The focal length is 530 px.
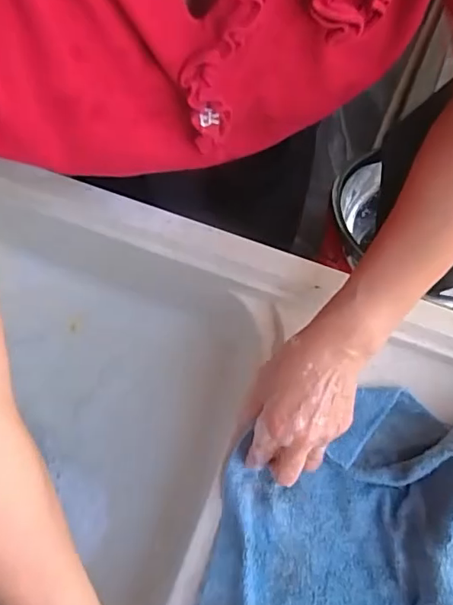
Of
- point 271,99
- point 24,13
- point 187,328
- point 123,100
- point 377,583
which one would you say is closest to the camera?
point 24,13

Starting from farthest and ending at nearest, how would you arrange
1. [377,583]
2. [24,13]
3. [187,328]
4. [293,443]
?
[187,328]
[377,583]
[293,443]
[24,13]

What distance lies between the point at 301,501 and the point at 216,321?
0.803 feet

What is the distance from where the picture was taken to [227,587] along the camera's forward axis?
17.76 inches

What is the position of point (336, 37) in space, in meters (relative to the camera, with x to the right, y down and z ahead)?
(0.059, -0.140, 0.277)

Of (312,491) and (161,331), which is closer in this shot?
(312,491)

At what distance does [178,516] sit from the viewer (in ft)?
1.905

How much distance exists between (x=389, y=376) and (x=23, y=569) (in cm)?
31.4

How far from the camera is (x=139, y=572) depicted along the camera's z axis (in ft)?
1.840

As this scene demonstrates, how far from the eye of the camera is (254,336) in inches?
23.69

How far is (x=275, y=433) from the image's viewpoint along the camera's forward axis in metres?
0.398

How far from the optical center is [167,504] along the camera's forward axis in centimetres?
59.0

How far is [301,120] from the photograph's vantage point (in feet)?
1.163

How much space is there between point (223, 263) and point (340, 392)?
0.158 metres

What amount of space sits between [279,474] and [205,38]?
0.310m

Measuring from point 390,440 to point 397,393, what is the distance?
0.041 m

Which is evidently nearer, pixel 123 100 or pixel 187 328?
pixel 123 100

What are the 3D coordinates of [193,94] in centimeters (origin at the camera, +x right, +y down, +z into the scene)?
(-1.7, -11.3, 29.0)

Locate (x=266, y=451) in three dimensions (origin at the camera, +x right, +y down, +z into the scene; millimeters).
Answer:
(33, 117, 415)

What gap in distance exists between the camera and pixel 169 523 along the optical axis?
1.904ft

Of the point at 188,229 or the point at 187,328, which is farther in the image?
the point at 187,328

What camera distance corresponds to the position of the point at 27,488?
1.049ft

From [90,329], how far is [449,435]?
1.430 feet
